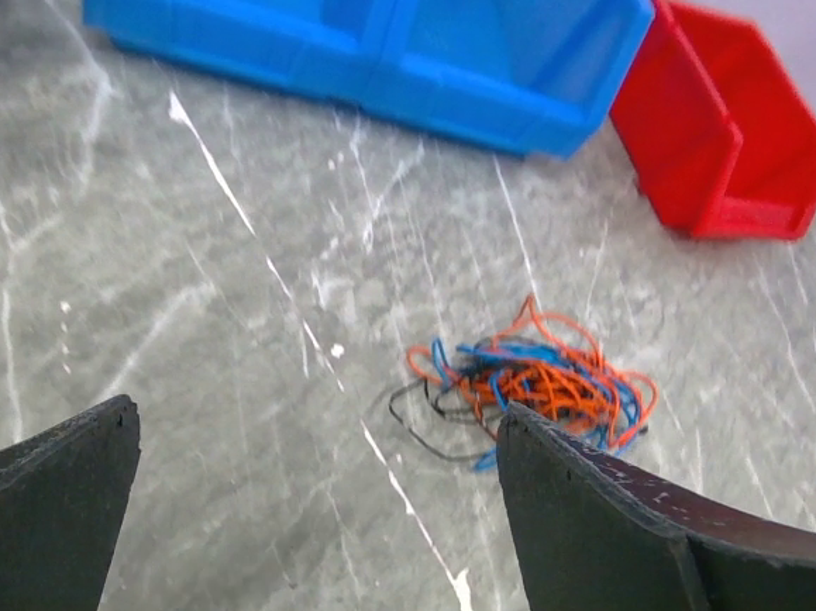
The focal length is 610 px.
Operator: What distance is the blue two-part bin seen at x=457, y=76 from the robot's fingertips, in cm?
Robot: About 27.3cm.
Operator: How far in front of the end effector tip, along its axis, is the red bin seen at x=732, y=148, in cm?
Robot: About 26.9cm.
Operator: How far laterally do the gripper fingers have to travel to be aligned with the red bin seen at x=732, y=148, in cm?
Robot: Right 25.9cm.
